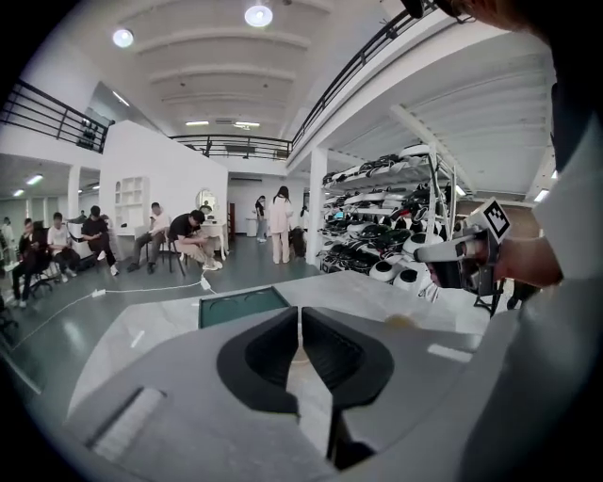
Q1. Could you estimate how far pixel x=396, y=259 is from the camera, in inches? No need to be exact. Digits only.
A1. 45

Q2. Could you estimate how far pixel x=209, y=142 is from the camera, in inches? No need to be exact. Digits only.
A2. 170

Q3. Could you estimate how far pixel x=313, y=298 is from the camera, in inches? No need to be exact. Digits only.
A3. 22

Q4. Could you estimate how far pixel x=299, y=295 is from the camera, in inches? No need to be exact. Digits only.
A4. 23

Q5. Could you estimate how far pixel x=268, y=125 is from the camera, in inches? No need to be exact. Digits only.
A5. 265

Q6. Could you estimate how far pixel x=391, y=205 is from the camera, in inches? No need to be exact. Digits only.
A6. 50

